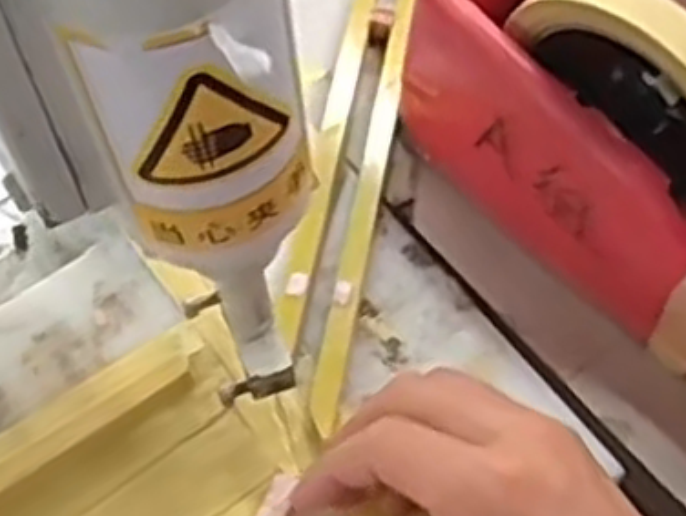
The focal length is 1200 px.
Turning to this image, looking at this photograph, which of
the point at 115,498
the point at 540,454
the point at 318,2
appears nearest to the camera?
the point at 540,454

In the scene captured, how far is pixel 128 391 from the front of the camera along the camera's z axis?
453 millimetres

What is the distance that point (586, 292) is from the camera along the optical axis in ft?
1.494

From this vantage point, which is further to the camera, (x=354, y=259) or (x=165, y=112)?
(x=354, y=259)

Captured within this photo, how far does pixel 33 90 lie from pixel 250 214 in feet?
0.230

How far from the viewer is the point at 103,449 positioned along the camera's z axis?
442 mm

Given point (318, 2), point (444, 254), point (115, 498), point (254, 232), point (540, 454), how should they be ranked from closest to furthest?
point (254, 232) → point (540, 454) → point (115, 498) → point (444, 254) → point (318, 2)

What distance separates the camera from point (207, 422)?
1.469 ft

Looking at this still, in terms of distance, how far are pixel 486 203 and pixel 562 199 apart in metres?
0.053

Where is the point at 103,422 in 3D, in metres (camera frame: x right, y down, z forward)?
(-0.089, 0.061, 0.446)

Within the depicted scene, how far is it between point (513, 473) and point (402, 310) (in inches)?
4.50

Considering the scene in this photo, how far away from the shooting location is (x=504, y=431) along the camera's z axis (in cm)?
38.2

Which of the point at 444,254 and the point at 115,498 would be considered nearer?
the point at 115,498

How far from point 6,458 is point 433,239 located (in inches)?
7.24

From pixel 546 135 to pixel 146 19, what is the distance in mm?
208

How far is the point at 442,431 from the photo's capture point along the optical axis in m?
0.385

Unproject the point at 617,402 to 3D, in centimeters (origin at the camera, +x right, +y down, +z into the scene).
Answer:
(10.1, 5.3, 44.3)

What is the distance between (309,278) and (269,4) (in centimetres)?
22.4

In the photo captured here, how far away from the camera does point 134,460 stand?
1.446 ft

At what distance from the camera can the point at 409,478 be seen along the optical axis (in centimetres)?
38.0

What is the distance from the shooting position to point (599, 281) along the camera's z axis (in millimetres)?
445

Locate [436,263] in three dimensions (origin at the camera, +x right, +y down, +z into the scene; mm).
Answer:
(37, 2, 479)

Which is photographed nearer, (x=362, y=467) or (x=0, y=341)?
(x=362, y=467)
